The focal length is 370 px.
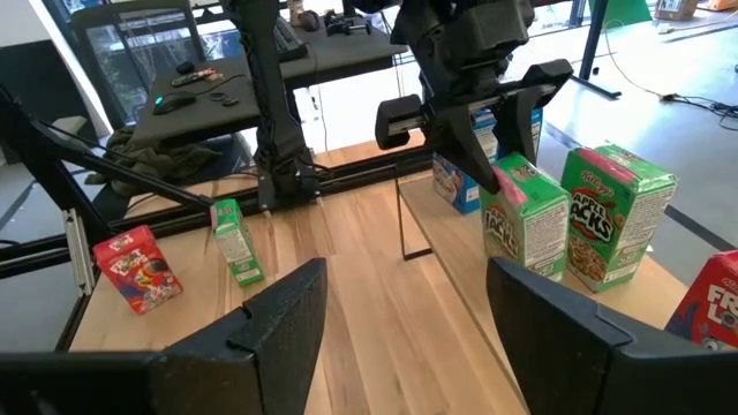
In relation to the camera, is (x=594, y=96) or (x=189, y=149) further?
(x=594, y=96)

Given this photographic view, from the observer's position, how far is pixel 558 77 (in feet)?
1.084

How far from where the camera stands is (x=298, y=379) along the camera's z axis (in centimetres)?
8.0

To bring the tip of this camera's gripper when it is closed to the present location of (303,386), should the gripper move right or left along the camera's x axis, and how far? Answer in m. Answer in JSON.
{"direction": "left", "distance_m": 0.027}

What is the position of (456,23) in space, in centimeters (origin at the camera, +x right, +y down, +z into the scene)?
(6.4, -14.8, 29.9)

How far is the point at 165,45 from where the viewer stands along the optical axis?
1.541 metres

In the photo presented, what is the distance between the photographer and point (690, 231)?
171.2 centimetres

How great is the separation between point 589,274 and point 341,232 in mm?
433

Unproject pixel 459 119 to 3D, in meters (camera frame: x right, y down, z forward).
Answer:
(0.069, -0.073, 0.307)

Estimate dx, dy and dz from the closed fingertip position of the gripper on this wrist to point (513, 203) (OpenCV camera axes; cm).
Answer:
(9.5, -2.2, 17.7)

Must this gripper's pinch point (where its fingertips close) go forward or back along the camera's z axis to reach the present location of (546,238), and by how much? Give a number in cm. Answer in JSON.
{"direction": "forward", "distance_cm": 17.8}

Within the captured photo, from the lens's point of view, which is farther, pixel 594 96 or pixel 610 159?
pixel 594 96

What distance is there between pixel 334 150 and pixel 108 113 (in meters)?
1.345

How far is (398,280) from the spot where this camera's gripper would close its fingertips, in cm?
48.8

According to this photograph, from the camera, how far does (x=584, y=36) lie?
3698 mm

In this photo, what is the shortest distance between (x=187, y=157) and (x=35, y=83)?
8.526 feet

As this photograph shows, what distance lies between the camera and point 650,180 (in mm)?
282

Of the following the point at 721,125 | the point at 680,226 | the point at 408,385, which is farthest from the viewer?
the point at 721,125

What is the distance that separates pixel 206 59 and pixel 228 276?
128.4 cm

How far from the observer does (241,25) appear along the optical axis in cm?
53.2

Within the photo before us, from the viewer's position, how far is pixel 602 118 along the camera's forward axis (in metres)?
2.616

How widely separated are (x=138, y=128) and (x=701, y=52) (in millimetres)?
4419

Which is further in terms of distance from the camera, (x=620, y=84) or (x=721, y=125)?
(x=620, y=84)

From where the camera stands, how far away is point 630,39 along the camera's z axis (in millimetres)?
3774

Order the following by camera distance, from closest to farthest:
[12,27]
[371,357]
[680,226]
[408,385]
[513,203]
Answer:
[513,203] → [408,385] → [371,357] → [680,226] → [12,27]

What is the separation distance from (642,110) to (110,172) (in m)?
3.171

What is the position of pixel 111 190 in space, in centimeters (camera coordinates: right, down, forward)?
(-69.1, -4.4, 96.5)
